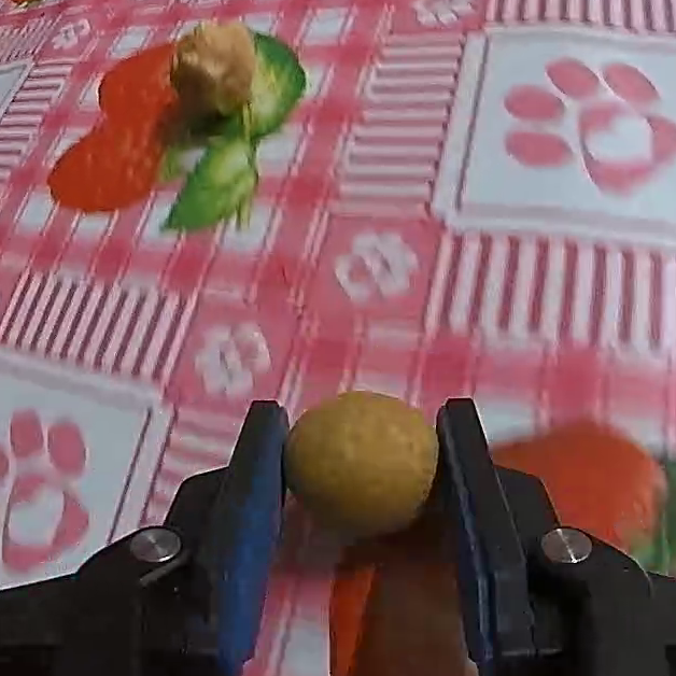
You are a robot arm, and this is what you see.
To move the lumpy tan fruit at [213, 66] off the picture by the shortest route, should it be slid left or right?
Answer:
left
After exchanging the positions of the lumpy tan fruit at [213, 66] and the small yellow-tan round fruit at [362, 462], would the camera see the small yellow-tan round fruit at [362, 462] as the more distant of the two?
Answer:
yes
To separate the lumpy tan fruit at [213, 66] from the small yellow-tan round fruit at [362, 462] by inserting the gripper between them, on which side of the lumpy tan fruit at [213, 66] does it enter in the image, left or right?
Answer:
right
When rendering a z-buffer whose values increase with distance from the camera, which has the larger value, the lumpy tan fruit at [213, 66] or the small yellow-tan round fruit at [362, 462]?
Answer:
the lumpy tan fruit
